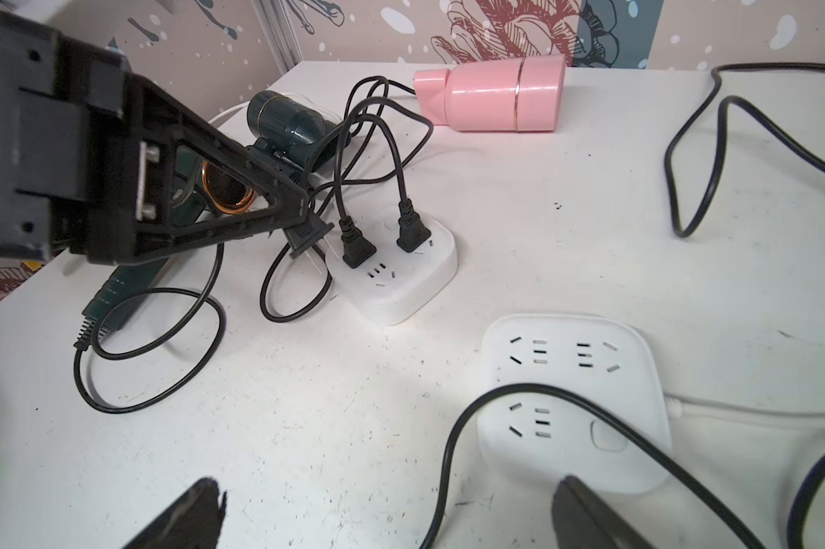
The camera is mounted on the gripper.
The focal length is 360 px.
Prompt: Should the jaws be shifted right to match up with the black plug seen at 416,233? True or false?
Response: true

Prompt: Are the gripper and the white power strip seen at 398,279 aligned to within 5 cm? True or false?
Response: true

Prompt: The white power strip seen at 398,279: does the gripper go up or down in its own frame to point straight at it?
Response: down

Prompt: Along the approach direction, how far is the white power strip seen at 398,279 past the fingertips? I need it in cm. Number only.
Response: 19.6

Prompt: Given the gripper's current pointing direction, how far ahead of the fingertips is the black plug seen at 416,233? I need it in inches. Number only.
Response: 8.6

